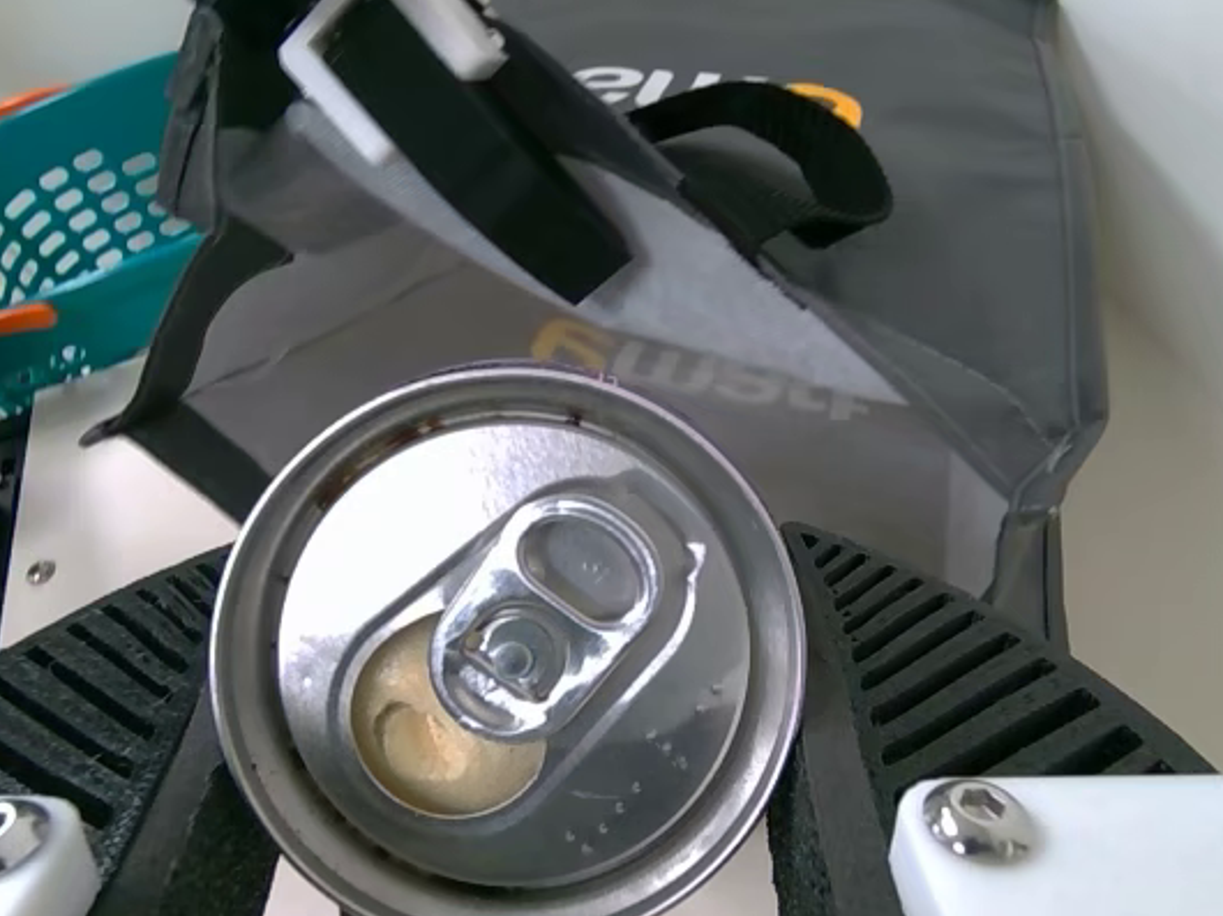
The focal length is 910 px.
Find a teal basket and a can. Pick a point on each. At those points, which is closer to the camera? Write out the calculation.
Teal basket: pixel (40, 215), depth ≈ 68.8 cm
Can: pixel (506, 621), depth ≈ 8.6 cm
Compare the depths: 8.6 < 68.8
Answer: can
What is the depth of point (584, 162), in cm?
24.8
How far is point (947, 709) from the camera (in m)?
0.082
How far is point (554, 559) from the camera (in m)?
0.087
